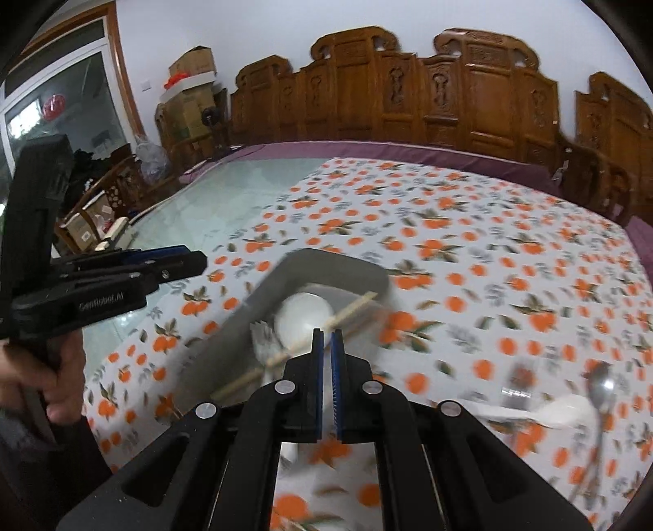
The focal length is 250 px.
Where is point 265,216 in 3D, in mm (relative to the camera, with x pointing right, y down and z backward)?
(-115, -114, -465)

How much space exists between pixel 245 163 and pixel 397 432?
3.042 feet

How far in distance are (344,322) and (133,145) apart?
2217 millimetres

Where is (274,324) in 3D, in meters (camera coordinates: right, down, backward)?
(-0.051, 0.050, -0.251)

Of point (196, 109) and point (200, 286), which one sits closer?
point (200, 286)

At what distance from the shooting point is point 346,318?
23.4 cm

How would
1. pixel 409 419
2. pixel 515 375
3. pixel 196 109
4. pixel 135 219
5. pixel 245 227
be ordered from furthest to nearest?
pixel 196 109 → pixel 135 219 → pixel 245 227 → pixel 515 375 → pixel 409 419

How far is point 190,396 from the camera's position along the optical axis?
0.604 feet

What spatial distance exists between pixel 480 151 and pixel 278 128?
4.022ft

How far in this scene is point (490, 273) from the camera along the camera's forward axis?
0.270m

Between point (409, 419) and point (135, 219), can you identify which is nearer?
point (409, 419)

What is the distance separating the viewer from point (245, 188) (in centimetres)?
62.4

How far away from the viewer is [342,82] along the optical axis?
3.513ft

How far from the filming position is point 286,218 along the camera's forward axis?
1.452 feet

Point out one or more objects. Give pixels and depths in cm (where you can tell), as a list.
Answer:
- white spoon [304, 319]: 24.3 cm
- fork [261, 333]: 25.1 cm
- metal spoon [600, 392]

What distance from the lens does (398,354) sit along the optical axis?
0.732ft

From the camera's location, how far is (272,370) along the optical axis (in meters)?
0.217

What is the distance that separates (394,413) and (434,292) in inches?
9.02
